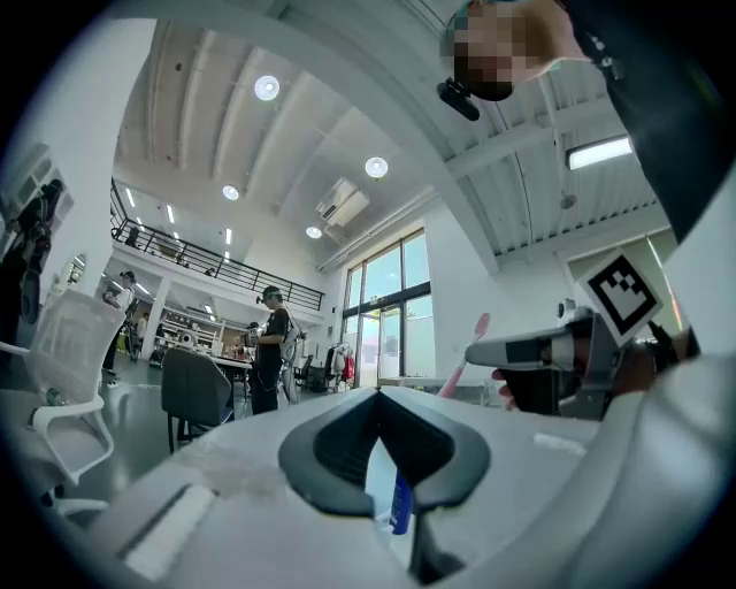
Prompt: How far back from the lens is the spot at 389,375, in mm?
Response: 3765

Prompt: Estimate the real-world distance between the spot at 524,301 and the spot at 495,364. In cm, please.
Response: 285

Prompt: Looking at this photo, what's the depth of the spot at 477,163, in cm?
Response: 111

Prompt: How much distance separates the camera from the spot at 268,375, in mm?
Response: 1375

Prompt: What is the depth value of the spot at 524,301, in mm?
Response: 2056

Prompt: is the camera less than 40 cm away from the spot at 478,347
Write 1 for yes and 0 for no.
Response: 1

